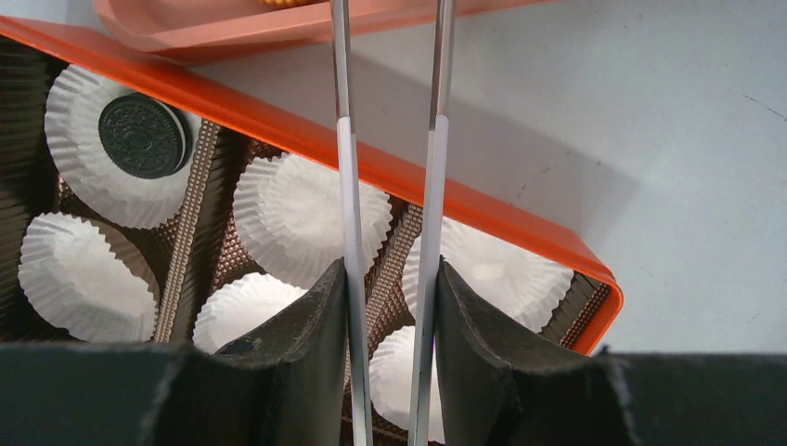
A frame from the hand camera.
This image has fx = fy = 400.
**Question:** Tell me, which is farther from the gripper's fingertips: the pink tray at (195, 32) or the orange box at (74, 44)?
**Answer:** orange box

**Question:** Image-frame direction for moving the black cookie at (143, 129) into line with the gripper: left or right?
**Answer:** right

**Question:** To get to the pink tray at (195, 32), does the black cookie at (143, 129) need to travel up or down in the frame?
**Answer:** up

